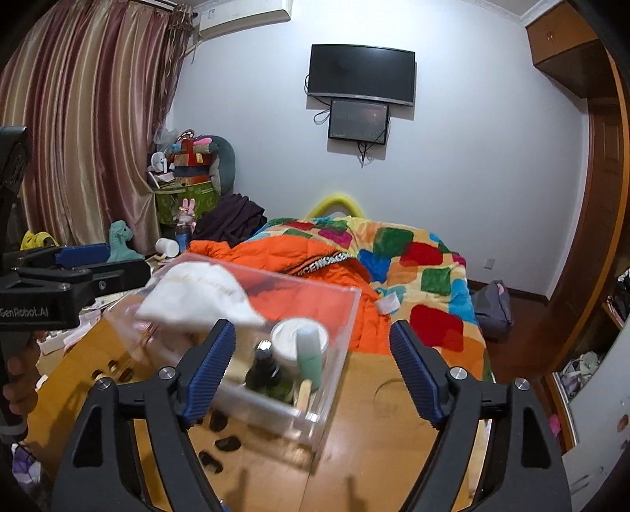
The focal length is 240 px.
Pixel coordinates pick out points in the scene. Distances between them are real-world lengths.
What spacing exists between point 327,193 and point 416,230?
3.201 ft

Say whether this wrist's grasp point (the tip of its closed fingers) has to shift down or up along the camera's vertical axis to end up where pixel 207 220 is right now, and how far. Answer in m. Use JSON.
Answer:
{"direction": "up", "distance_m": 0.226}

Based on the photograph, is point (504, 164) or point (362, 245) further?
point (504, 164)

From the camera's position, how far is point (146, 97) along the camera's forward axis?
132.3 cm

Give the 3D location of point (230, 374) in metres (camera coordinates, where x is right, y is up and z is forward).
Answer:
(-0.071, -0.100, 0.192)

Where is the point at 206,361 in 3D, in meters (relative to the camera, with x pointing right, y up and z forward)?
(-0.039, -0.038, 0.080)

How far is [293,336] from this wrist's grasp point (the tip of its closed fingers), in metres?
0.141

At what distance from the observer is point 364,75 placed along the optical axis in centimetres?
126.8

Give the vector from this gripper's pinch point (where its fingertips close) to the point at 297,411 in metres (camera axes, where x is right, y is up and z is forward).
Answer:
(-0.010, -0.065, 0.014)

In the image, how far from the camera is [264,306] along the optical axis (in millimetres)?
314

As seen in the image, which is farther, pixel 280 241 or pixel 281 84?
pixel 281 84

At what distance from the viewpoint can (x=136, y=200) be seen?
1.526 meters

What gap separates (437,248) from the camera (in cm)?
81.1

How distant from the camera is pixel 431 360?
7.9 cm

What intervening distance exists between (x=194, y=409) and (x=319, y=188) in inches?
71.54

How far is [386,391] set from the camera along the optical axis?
0.238m

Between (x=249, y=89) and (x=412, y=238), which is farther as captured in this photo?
(x=249, y=89)

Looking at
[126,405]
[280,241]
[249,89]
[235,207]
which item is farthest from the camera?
[249,89]

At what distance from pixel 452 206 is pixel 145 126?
252.6 cm

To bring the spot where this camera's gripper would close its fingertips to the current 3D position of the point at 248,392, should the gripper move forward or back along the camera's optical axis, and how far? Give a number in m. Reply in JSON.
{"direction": "forward", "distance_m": 0.024}

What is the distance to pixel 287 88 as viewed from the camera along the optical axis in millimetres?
1481

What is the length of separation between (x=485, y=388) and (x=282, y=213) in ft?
6.389

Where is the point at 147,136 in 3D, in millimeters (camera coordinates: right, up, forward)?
(-1355, 1043, 1485)

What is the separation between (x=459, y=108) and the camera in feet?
3.995

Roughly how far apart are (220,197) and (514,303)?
2.629m

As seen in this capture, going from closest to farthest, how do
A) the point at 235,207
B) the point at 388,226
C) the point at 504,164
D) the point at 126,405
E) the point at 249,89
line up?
the point at 126,405
the point at 388,226
the point at 235,207
the point at 504,164
the point at 249,89

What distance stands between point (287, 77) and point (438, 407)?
6.569 ft
